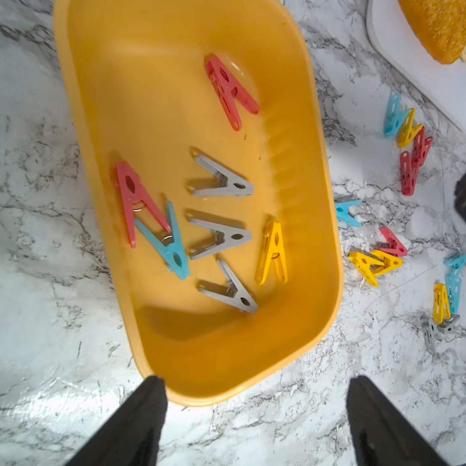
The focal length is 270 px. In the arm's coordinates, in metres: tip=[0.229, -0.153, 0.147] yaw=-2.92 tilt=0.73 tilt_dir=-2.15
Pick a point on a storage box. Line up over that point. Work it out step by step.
Storage box: at (114, 88)
Spot straight below the gripper: (156, 306)
Offset right in the picture ≈ -0.030 m
Offset up in the picture ≈ 0.145 m
Picture right, in the arm's axes = (cos(yaw), sin(yaw)) = (cos(-2.92), sin(-2.92)) = (-0.976, -0.220)
Picture up, in the arm's axes = (-sin(yaw), cos(yaw)) = (0.220, -0.976)
Move = offset right × picture right + offset up × picture up = -0.030 × (-0.976, -0.220) + 0.145 × (0.220, -0.976) = (0.061, -0.135) m
Goal = tip + move = (0.229, -0.153) + (0.061, -0.135) = (0.290, -0.288) m
Distance to move = √(0.061² + (-0.135)²) = 0.148 m
Lined up before moving (within 0.02 m)? 0.148 ≥ 0.02, so no
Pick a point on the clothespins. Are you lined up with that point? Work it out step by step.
Clothespins: at (230, 91)
Spot straight below the gripper: (156, 306)
Offset right in the picture ≈ 0.055 m
Offset up in the picture ≈ 0.161 m
Picture right, in the arm's axes = (cos(yaw), sin(yaw)) = (cos(-2.92), sin(-2.92)) = (-0.976, -0.220)
Picture up, in the arm's axes = (-sin(yaw), cos(yaw)) = (0.220, -0.976)
Move = offset right × picture right + offset up × picture up = 0.055 × (-0.976, -0.220) + 0.161 × (0.220, -0.976) = (-0.018, -0.169) m
Goal = tip + move = (0.229, -0.153) + (-0.018, -0.169) = (0.211, -0.322) m
Distance to move = √((-0.018)² + (-0.169)²) = 0.170 m
Lined up (within 0.02 m)? 0.170 ≥ 0.02, so no
